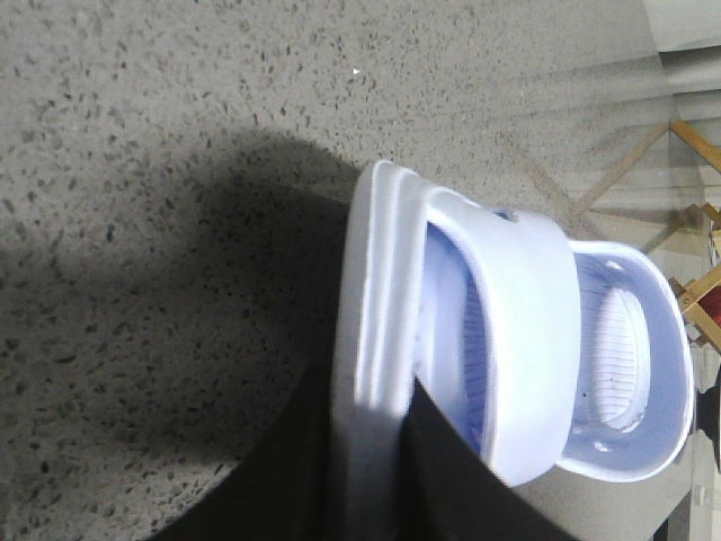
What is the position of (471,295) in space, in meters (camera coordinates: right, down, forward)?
(0.034, 0.015, 0.174)

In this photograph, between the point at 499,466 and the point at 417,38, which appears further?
the point at 417,38

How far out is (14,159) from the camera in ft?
0.373

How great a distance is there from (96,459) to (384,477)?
0.077 metres

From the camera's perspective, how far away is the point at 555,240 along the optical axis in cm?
19.4

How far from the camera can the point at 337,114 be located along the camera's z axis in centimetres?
19.7

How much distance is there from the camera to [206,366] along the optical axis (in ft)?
0.508

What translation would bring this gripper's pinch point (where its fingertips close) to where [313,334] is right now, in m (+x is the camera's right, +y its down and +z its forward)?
(-0.016, -0.003, 0.074)

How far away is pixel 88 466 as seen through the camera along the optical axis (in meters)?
0.129

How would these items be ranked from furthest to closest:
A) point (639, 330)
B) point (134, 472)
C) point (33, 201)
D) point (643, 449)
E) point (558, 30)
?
point (558, 30) > point (639, 330) > point (643, 449) > point (134, 472) > point (33, 201)

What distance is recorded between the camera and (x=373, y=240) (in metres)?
0.109

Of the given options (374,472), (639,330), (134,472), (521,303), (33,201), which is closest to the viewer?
(374,472)

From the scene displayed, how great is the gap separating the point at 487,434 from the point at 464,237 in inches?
2.14

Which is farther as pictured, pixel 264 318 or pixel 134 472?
pixel 264 318

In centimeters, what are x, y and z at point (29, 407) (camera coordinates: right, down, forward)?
(-7.0, 3.4, 11.8)

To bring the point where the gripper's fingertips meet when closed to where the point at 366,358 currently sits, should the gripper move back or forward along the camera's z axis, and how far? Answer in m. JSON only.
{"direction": "back", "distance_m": 0.021}

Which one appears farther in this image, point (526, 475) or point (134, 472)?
point (526, 475)

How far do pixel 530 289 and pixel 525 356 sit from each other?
0.021 meters

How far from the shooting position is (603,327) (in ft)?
0.852

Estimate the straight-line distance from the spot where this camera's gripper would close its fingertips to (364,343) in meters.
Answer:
0.026

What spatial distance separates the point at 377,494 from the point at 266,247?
0.096 metres

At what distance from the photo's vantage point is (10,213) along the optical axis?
11.4 centimetres

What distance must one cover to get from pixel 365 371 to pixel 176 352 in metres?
0.072

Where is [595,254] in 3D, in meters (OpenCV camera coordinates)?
(0.102, 0.003, 0.244)

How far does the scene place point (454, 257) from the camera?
6.67 inches

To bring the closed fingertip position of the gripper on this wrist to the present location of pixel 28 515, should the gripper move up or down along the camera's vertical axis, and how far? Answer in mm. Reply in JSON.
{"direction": "down", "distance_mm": 24}

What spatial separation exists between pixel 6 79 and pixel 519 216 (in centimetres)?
15.0
